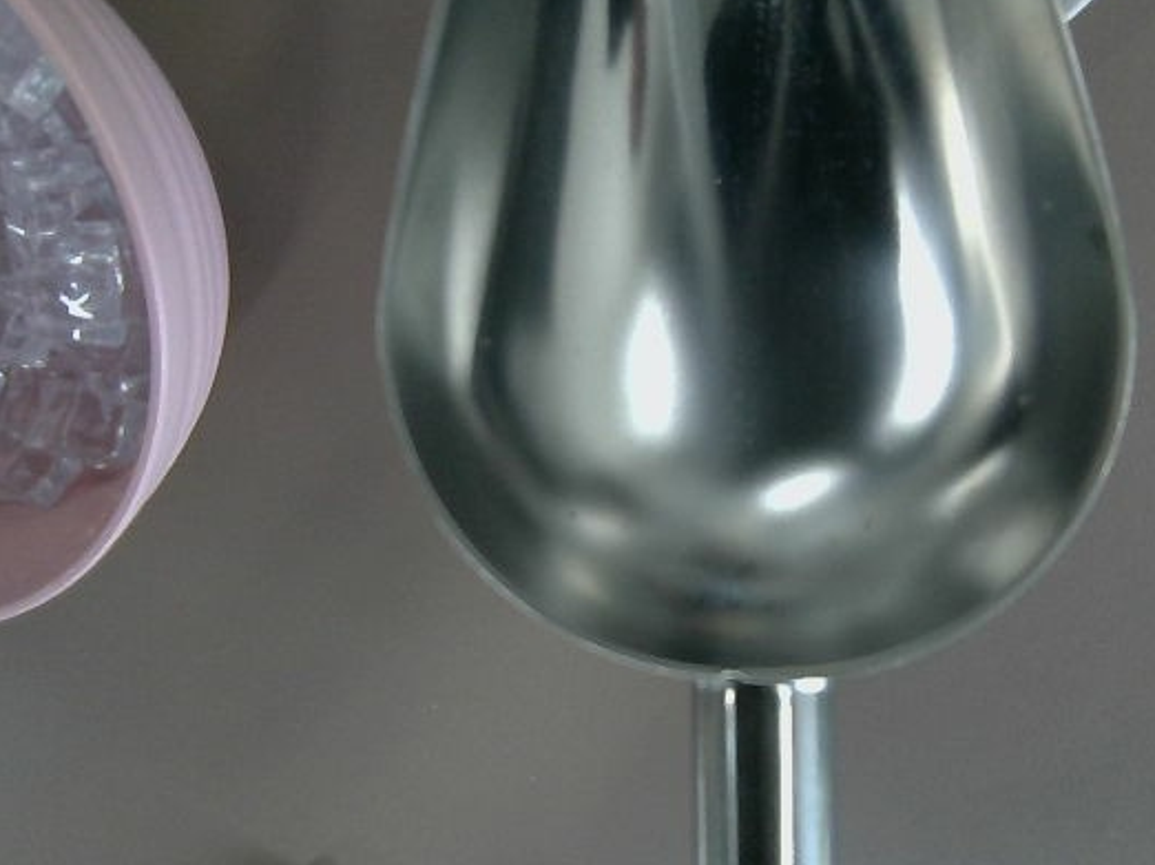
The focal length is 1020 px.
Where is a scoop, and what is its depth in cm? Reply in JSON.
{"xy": [753, 324], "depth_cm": 13.1}
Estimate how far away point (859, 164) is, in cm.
13.7
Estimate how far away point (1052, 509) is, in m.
0.13
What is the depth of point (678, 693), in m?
0.37
